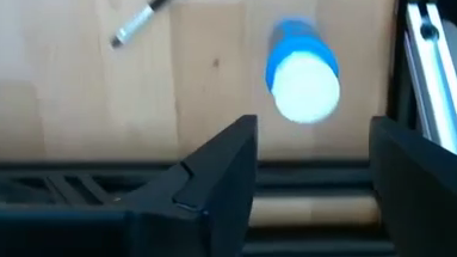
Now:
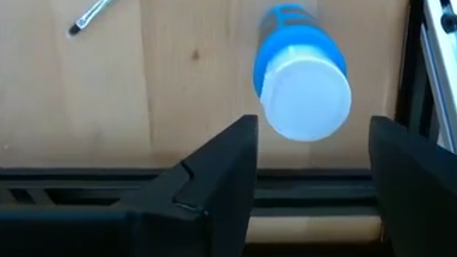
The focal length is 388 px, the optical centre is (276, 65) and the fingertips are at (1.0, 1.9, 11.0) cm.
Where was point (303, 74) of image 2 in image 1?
[303, 76]
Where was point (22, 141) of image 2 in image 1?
[70, 136]
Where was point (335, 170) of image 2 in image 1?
[336, 159]
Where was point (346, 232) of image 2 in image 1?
[348, 213]
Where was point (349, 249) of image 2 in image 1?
[350, 229]
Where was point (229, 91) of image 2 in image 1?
[244, 92]
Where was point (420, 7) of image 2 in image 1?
[403, 18]
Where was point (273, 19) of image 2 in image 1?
[280, 31]
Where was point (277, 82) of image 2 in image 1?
[282, 83]
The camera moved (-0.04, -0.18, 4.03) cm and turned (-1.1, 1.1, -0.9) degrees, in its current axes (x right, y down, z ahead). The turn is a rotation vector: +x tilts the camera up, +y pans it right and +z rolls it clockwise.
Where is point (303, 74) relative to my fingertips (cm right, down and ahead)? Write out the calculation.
In image 1: (303, 76)
Lens distortion: small
With the camera's turn undone = (303, 76) rotated by (1.1, -1.1, 0.9) degrees = (295, 69)
Parallax in x = 295 − 303 = -8 px, too small to triangulate
Depth ≈ 11.4 cm
Right of the camera = (x − centre x) × depth / focal length = (303 − 276) × 11.4 / 388 = 0.8 cm
Down from the camera = (y − centre y) × depth / focal length = (74 − 65) × 11.4 / 388 = 0.3 cm
Offset = (right, down, depth) − fingertips = (0.8, 0.3, 11.4) − (1.0, 1.9, 11.0) = (-0.2, -1.6, 0.4) cm
Is that point where the fingertips would close? maybe
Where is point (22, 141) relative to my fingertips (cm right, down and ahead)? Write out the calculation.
In image 1: (70, 136)
Lens distortion: small
With the camera's turn undone = (70, 136) rotated by (1.1, -1.1, 0.9) degrees = (60, 126)
Parallax in x = 60 − 22 = 38 px
Pixels from centre = 60 − 276 = -216 px
Depth = (focal length × move right − pixels from centre × move ahead) / parallax = (388 × (-0.04) − (-216) × 4.03) / 38 = (-15.52 − (-870.48)) / 38 = 854.96 / 38 = 22.5 cm
Right of the camera ≈ -15.0 cm
Down from the camera ≈ 4.5 cm
Offset = (right, down, depth) − fingertips = (-15.0, 4.5, 22.5) − (1.0, 1.9, 11.0) = (-16.0, 2.6, 11.5) cm
Is that point where the fingertips would close? no
